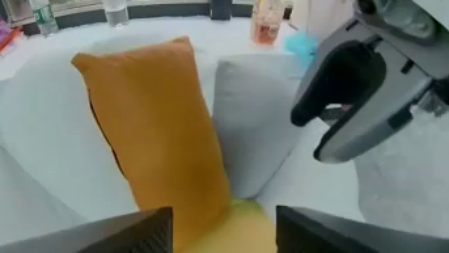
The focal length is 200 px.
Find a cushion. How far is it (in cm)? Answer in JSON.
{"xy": [151, 133], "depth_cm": 29.2}
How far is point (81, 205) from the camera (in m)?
0.31
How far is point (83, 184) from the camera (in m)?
0.31
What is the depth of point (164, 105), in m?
0.30
